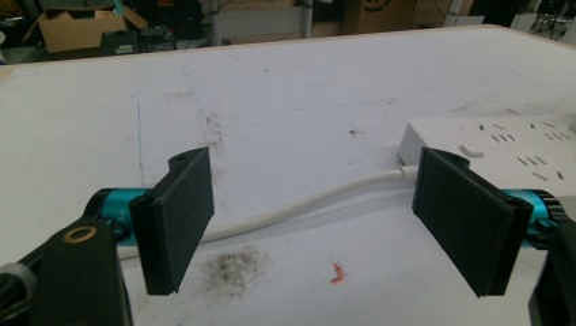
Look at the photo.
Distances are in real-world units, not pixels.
The spot at pixel (386, 211) and the spot at pixel (69, 144) sit about 242 millimetres from each other.
The distance between the lens and the spot at pixel (348, 122) is 269 millimetres.
The spot at pixel (21, 42) has a depth from the camera of 2220 millimetres.
The spot at pixel (386, 211) has a depth from the camera of 187 millimetres.
